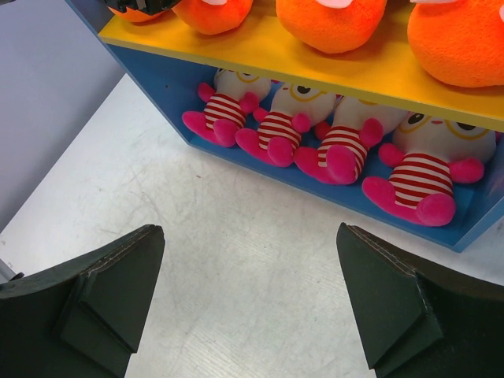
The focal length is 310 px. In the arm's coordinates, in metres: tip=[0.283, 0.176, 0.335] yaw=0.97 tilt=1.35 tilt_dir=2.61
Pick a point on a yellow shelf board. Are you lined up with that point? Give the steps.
Yellow shelf board: at (380, 72)
Going straight down, the gripper lands at: (323, 303)
Gap right in the image ≈ 0.090 m
Gap up in the image ≈ 0.141 m
Image right, in the arm's axes = (cos(yaw), sin(yaw)) = (cos(0.97), sin(0.97)) = (0.565, 0.825)
Image up, in the arm's axes = (-sin(yaw), cos(yaw)) = (-0.825, 0.565)
Move = gap right × image right + gap up × image up = 0.090 × (0.565, 0.825) + 0.141 × (-0.825, 0.565) = (-0.065, 0.154) m
Goal = tip + move = (0.283, 0.176) + (-0.065, 0.154) = (0.218, 0.330) m
Length of the move = √((-0.065)² + 0.154²) = 0.167 m
Lined up (within 0.02 m)? 0.167 ≥ 0.02, so no
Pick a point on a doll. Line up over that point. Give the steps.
Doll: at (455, 35)
Going straight down, the gripper lands at: (323, 303)
Gap right in the image ≈ 0.123 m
Gap up in the image ≈ 0.109 m
Image right, in the arm's axes = (cos(yaw), sin(yaw)) = (cos(0.97), sin(0.97)) = (0.565, 0.825)
Image up, in the arm's axes = (-sin(yaw), cos(yaw)) = (-0.825, 0.565)
Move = gap right × image right + gap up × image up = 0.123 × (0.565, 0.825) + 0.109 × (-0.825, 0.565) = (-0.020, 0.163) m
Goal = tip + move = (0.283, 0.176) + (-0.020, 0.163) = (0.263, 0.339) m
Length of the move = √((-0.020)² + 0.163²) = 0.164 m
Lined up before moving (within 0.02 m)? 0.164 ≥ 0.02, so no
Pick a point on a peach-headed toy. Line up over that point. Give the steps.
Peach-headed toy: at (239, 92)
Going straight down, the gripper lands at: (323, 303)
Gap right in the image ≈ -0.103 m
Gap up in the image ≈ 0.352 m
Image right, in the arm's axes = (cos(yaw), sin(yaw)) = (cos(0.97), sin(0.97)) = (0.565, 0.825)
Image up, in the arm's axes = (-sin(yaw), cos(yaw)) = (-0.825, 0.565)
Move = gap right × image right + gap up × image up = -0.103 × (0.565, 0.825) + 0.352 × (-0.825, 0.565) = (-0.349, 0.114) m
Goal = tip + move = (0.283, 0.176) + (-0.349, 0.114) = (-0.066, 0.290) m
Length of the move = √((-0.349)² + 0.114²) = 0.367 m
Lined up before moving (within 0.02 m)? 0.367 ≥ 0.02, so no
